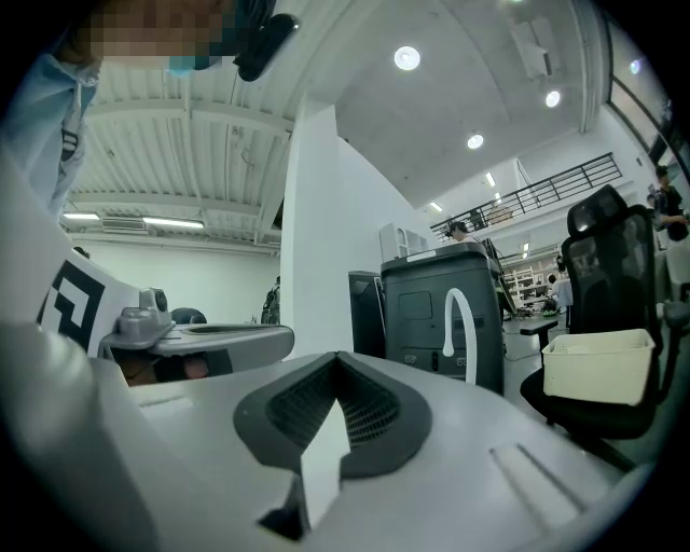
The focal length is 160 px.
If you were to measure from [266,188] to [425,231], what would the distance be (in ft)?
9.14

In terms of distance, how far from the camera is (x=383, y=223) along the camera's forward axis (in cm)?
224.1

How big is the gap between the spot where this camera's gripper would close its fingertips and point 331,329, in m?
0.49

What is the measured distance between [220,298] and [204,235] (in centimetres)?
156.2

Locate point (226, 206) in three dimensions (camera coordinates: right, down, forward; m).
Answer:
(-1.930, -1.121, 2.258)

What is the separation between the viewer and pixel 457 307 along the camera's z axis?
1.849ft

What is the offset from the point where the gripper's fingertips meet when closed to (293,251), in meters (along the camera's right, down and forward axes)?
(-0.165, -0.130, 0.445)

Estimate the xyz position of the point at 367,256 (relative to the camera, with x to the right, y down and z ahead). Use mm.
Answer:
(281, -212, 1909)

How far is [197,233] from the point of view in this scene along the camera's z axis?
119.70 inches

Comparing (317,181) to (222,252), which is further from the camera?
(222,252)

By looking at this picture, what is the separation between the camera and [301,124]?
71.8 centimetres

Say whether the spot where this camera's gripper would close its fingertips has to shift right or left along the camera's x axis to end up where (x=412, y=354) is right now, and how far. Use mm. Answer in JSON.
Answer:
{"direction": "right", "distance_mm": 318}

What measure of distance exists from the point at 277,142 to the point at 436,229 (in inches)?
214.98

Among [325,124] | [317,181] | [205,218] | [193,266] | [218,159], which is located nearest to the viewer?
[317,181]

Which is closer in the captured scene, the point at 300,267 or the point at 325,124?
the point at 300,267

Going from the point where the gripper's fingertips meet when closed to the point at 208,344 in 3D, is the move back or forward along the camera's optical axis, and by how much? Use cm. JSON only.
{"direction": "back", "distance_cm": 2.5}

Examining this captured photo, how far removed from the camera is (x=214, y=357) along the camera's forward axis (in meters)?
0.08

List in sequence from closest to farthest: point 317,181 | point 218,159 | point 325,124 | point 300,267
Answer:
point 300,267 → point 317,181 → point 325,124 → point 218,159

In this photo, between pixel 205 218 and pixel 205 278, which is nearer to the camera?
pixel 205 218

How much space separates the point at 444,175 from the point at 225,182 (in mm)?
5801

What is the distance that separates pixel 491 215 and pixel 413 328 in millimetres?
5418

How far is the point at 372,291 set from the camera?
3.601ft

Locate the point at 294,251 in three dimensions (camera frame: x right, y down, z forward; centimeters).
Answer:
(-16.9, -7.8, 55.4)

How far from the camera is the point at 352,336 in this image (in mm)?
612

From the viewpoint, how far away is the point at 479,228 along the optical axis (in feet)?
13.02

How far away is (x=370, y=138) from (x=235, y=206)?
3.80 m

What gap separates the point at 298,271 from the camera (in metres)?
0.55
